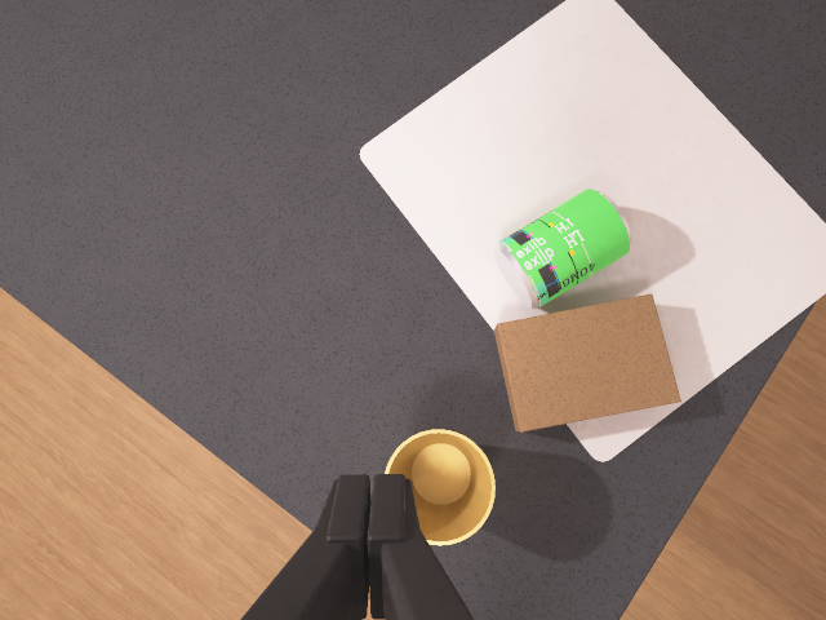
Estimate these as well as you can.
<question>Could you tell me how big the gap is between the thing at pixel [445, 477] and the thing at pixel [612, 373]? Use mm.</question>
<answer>45 mm.</answer>
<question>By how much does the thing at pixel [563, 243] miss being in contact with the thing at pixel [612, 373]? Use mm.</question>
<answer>8 mm.</answer>
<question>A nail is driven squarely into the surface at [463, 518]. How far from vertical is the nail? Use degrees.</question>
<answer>82 deg.</answer>
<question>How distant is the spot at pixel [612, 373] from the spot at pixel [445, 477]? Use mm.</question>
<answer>186 mm.</answer>
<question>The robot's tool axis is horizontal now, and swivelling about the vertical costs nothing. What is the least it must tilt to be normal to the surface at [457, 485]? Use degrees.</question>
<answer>90 deg.</answer>
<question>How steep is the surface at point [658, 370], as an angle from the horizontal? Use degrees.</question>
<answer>0 deg.</answer>
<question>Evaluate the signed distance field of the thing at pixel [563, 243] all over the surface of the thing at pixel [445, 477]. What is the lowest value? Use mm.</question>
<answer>141 mm.</answer>
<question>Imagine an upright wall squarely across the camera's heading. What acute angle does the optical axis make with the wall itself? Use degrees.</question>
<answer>11 deg.</answer>
